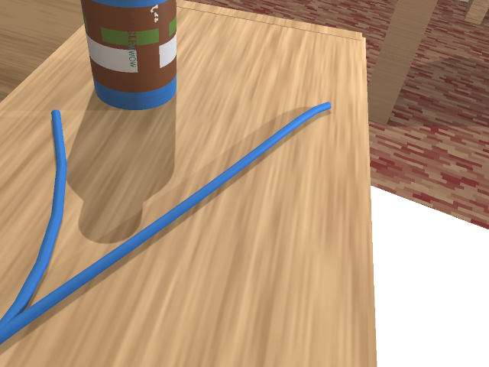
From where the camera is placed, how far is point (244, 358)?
0.195 meters

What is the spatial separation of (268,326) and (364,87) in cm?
24.1

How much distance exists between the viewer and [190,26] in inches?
16.46

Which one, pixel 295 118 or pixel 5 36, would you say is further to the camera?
pixel 5 36

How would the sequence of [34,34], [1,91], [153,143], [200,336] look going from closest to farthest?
1. [200,336]
2. [153,143]
3. [34,34]
4. [1,91]

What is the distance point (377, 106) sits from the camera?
177.2 centimetres

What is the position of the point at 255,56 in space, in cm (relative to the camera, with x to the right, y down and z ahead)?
(1.0, -11.4, 39.0)

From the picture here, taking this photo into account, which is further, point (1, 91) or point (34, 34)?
point (1, 91)

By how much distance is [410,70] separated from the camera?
2.176 m

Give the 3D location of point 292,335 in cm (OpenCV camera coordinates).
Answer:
(2.2, 7.1, 20.5)

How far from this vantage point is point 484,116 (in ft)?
6.380

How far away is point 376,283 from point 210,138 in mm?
292

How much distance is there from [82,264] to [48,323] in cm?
3.3

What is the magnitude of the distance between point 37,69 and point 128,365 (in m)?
0.251

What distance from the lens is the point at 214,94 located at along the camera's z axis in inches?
13.40

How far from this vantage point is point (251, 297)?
0.713ft

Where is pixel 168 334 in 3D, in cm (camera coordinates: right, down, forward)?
(-3.5, 6.9, 19.9)

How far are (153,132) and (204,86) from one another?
71mm

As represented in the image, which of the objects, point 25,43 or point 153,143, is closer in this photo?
point 153,143

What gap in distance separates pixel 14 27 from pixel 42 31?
0.040m

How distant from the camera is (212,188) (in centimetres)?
26.1

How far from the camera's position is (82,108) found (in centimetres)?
31.1

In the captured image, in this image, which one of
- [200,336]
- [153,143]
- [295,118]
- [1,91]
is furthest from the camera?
[1,91]
